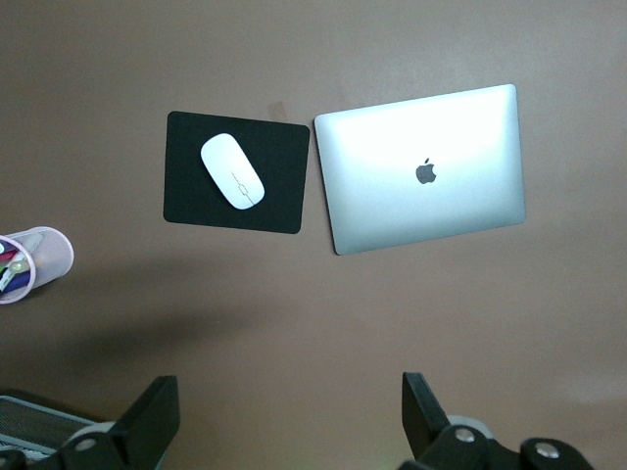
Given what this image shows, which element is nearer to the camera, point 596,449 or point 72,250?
point 72,250

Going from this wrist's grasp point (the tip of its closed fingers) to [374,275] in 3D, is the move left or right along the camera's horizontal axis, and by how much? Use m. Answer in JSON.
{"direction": "right", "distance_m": 0.102}

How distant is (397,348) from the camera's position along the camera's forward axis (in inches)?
24.50

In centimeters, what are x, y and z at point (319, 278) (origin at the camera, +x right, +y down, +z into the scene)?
(0.5, 6.2, 59.6)

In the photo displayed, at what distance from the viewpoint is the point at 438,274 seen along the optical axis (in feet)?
1.984

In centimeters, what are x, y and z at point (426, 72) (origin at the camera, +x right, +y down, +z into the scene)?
(16.1, -24.3, 55.2)

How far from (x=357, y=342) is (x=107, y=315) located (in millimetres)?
397

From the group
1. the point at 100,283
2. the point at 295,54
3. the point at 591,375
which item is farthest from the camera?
the point at 591,375

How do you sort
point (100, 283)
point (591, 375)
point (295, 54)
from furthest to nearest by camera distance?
point (591, 375), point (100, 283), point (295, 54)

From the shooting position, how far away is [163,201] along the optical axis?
0.564m

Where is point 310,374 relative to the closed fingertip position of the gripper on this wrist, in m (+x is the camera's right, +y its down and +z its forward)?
(0.000, 0.160, 0.458)

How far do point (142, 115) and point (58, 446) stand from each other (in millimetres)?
519

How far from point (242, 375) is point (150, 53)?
19.83 inches

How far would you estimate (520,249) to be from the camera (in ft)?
1.983

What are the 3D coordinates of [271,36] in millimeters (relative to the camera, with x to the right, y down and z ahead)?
(-63, -286, 532)

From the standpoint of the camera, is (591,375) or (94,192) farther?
(591,375)

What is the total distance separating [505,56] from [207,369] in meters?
0.663

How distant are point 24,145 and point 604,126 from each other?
0.864 m

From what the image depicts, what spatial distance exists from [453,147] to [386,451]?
52.1 cm

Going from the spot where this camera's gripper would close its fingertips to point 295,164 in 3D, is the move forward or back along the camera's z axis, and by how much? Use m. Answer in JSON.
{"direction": "forward", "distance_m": 0.400}

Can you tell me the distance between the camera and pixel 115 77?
53.1cm

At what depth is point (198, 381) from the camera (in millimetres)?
614

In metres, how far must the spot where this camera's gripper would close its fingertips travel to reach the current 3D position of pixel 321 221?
0.426

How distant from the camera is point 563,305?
24.61 inches

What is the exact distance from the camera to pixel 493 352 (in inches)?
24.91

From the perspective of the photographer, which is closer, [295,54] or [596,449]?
[295,54]

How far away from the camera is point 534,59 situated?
55.5 cm
